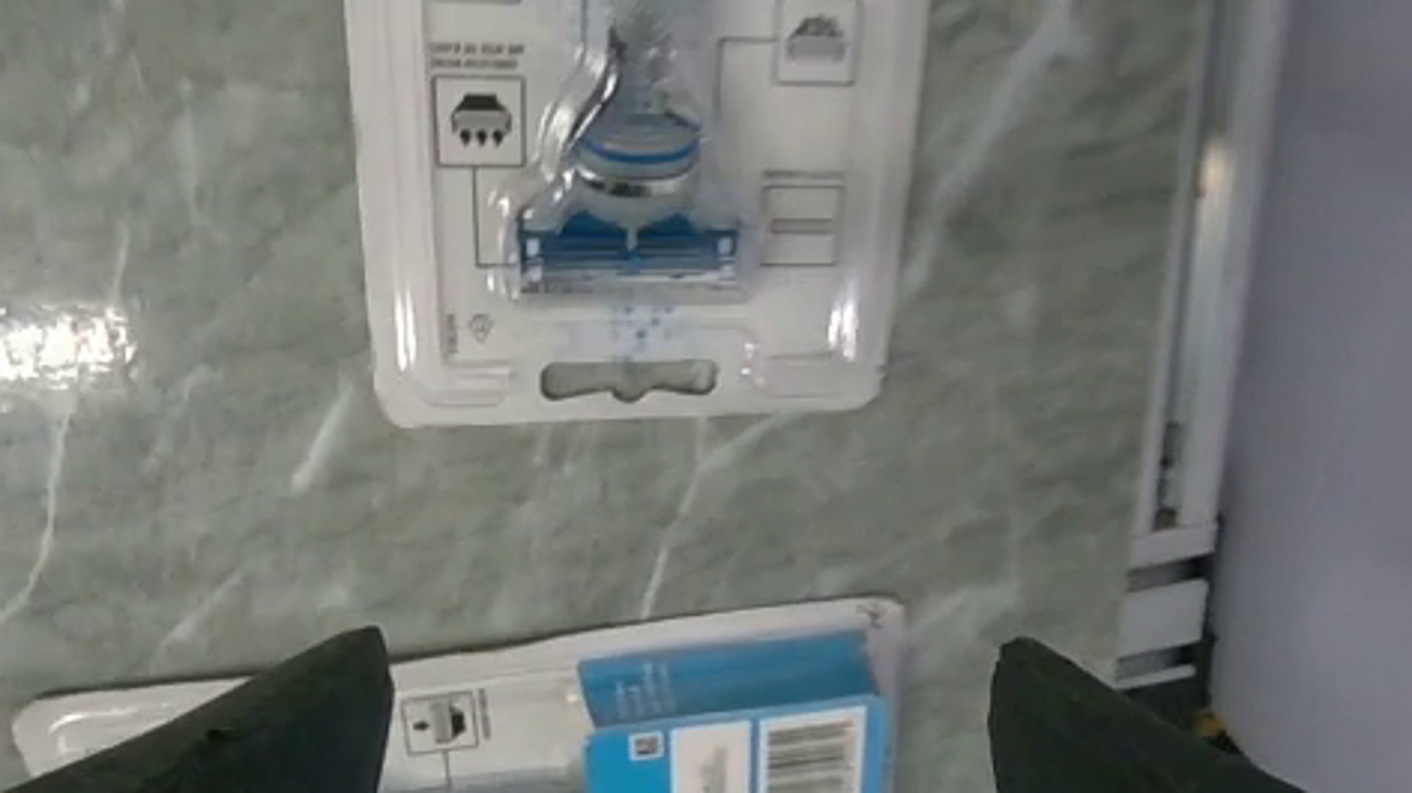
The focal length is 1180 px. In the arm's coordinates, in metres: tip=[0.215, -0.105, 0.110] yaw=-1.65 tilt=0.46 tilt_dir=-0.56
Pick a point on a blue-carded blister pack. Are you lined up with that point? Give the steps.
Blue-carded blister pack: pixel (737, 758)
Where the gripper would land: (590, 379)
Gap right in the picture ≈ 0.026 m
Gap up in the picture ≈ -0.087 m
Picture right, in the arm's axes = (cos(yaw), sin(yaw)) = (cos(-1.65), sin(-1.65)) = (-0.079, -0.997)
Picture up, in the arm's axes = (-sin(yaw), cos(yaw)) = (0.997, -0.079)
Move = gap right * picture right + gap up * picture up = 0.026 * (-0.079, -0.997) + (-0.087) * (0.997, -0.079) = (-0.089, -0.019) m
New position = tip + move = (0.215, -0.105) + (-0.089, -0.019) = (0.126, -0.124) m
Length of the move = sqrt((-0.089)^2 + (-0.019)^2) = 0.091 m
Lined up (within 0.02 m)? 0.091 >= 0.02, so no
